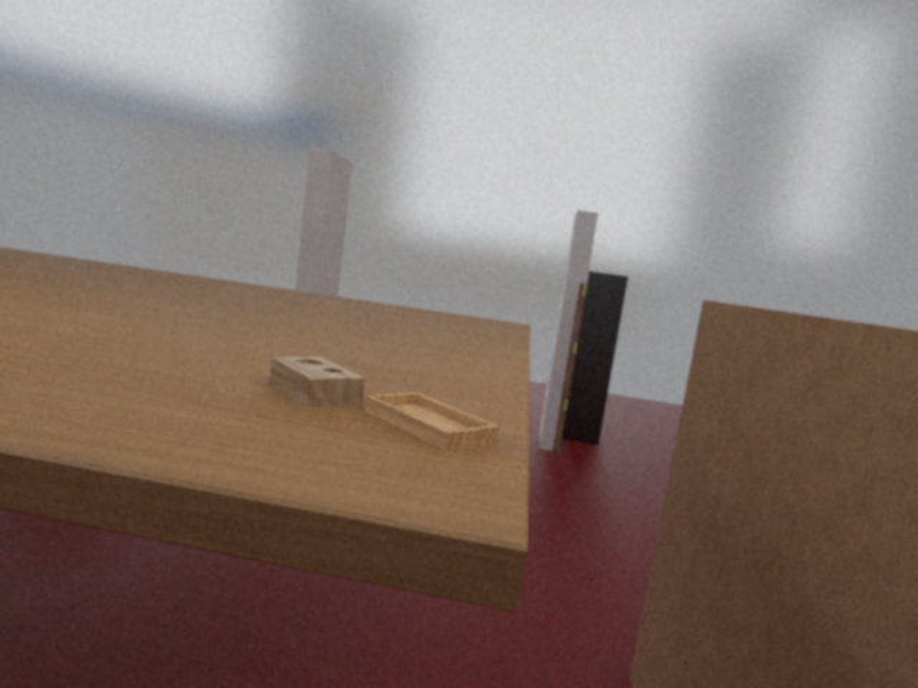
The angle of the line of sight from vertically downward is 82°.
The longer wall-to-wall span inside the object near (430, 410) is 3 inches.
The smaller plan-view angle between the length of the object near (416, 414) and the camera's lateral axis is 47°.
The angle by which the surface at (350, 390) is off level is 90°.
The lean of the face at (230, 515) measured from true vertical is 0°.
